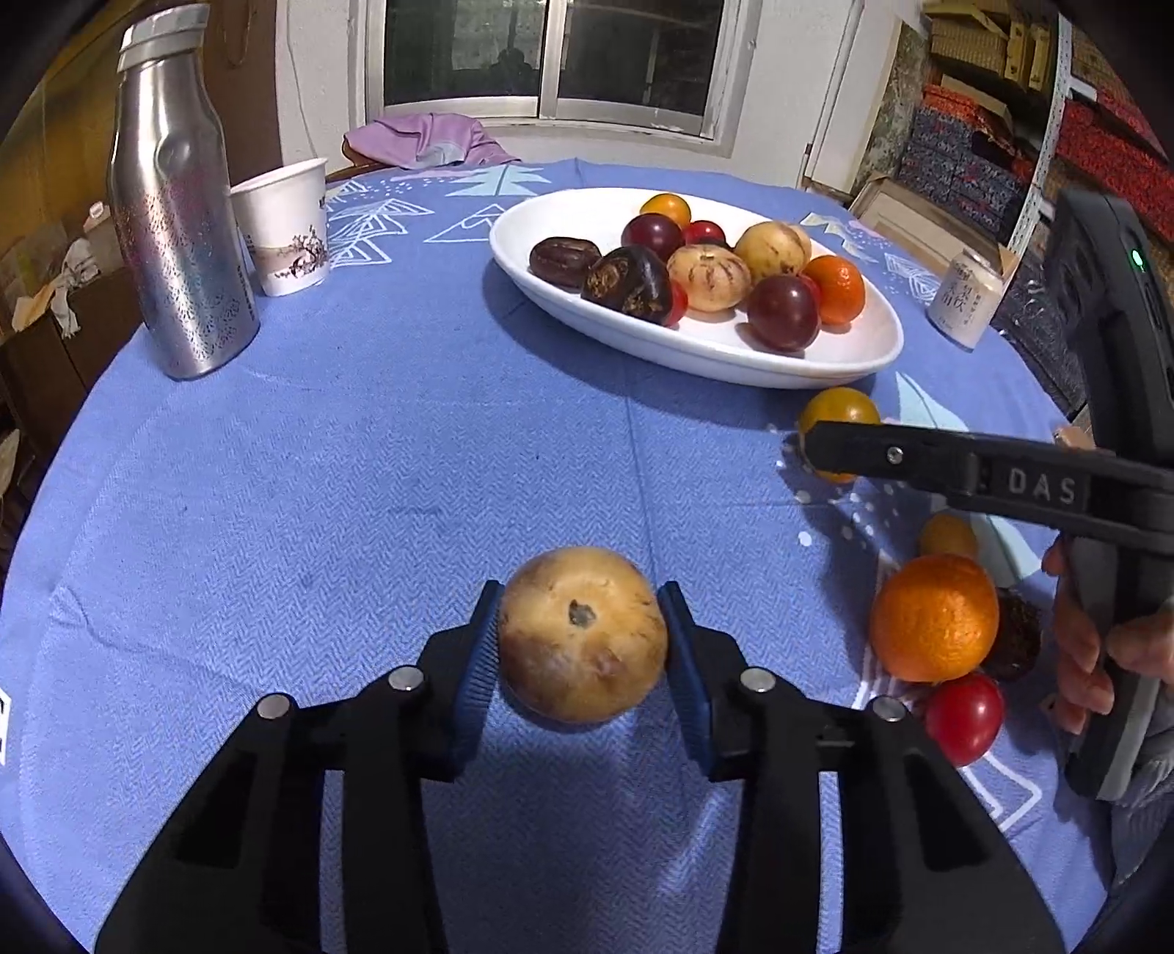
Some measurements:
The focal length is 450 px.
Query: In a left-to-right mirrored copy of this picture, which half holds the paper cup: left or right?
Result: right
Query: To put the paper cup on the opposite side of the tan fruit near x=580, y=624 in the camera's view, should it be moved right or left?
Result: right
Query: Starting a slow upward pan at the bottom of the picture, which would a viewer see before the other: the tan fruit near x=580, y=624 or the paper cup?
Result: the tan fruit
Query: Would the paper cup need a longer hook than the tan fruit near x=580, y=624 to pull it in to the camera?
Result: yes
